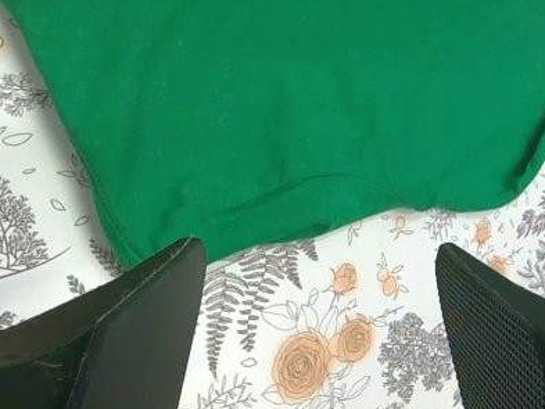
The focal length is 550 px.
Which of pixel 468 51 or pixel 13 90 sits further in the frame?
pixel 468 51

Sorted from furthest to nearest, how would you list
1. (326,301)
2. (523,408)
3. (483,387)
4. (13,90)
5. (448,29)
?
(448,29), (326,301), (13,90), (483,387), (523,408)

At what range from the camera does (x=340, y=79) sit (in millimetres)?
315

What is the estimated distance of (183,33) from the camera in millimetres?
264

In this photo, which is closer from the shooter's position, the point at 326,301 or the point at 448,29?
the point at 326,301

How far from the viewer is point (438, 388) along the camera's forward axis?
38.0 cm

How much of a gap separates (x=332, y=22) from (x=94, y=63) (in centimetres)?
14.2

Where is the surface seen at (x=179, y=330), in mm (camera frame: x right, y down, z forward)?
(-21, 29, 129)

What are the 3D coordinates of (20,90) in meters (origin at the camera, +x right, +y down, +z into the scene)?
(-0.105, -0.048, 0.234)

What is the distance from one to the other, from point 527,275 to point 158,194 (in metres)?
0.329

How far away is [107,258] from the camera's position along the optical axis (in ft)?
0.838

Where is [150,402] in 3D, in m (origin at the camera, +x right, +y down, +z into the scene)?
(-0.024, 0.039, 0.110)

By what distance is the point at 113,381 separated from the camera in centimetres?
9.1

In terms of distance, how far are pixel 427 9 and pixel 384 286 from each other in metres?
0.191

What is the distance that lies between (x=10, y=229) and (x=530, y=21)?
41.1cm

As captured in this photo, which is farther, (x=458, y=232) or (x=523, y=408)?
(x=458, y=232)

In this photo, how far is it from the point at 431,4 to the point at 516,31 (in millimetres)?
103

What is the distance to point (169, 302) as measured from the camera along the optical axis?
0.122 metres

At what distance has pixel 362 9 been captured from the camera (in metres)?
0.328

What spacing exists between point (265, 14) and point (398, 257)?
6.89 inches

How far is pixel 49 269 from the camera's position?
0.796 feet

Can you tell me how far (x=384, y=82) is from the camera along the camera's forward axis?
33.4 centimetres

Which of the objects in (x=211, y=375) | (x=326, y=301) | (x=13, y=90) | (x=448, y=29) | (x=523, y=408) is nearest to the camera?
(x=523, y=408)
